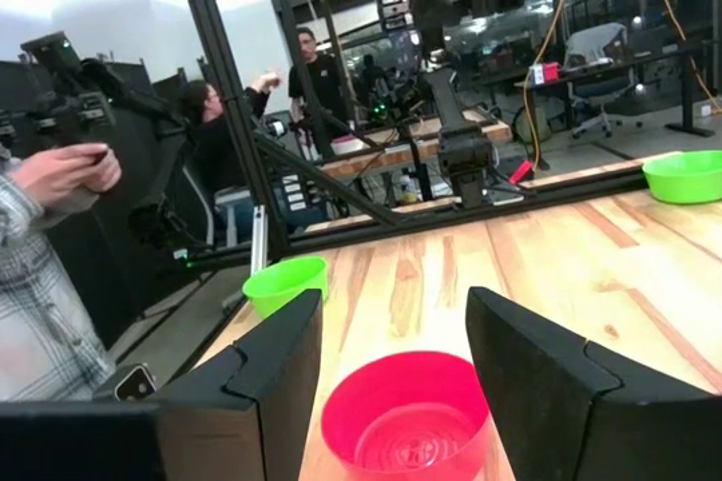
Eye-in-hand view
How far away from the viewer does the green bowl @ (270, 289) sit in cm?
62.0 cm
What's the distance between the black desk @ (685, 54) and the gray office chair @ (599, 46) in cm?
93.6 cm
